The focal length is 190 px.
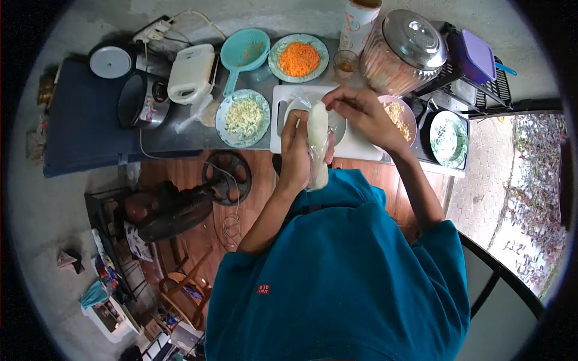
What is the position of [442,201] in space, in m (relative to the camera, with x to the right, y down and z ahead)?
(1.472, 0.176, 1.331)

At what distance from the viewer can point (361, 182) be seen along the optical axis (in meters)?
0.49

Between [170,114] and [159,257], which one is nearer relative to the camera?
[170,114]

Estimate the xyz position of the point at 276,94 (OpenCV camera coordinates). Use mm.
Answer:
(-50, -321, 606)

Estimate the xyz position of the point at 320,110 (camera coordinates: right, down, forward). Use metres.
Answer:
(0.038, -0.093, 0.219)

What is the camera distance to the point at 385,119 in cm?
22.3

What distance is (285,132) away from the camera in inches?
10.92

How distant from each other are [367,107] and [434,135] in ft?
1.67

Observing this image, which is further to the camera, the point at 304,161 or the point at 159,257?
the point at 159,257

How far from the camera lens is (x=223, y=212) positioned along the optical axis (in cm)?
158.1

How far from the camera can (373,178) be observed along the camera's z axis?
132.8cm

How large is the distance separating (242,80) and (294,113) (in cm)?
54.0

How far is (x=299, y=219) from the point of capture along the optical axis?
401 millimetres

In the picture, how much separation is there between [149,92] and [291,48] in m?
0.58

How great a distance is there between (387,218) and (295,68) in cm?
56.1

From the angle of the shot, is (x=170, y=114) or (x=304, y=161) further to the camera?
(x=170, y=114)

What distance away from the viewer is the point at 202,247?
1672mm

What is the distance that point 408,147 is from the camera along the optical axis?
0.752ft

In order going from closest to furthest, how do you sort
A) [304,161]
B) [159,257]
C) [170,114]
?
[304,161] → [170,114] → [159,257]

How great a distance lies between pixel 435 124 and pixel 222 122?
0.80 m

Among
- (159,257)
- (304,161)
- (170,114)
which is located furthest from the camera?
(159,257)

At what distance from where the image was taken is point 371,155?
2.179 ft

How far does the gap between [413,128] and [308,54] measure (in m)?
0.45
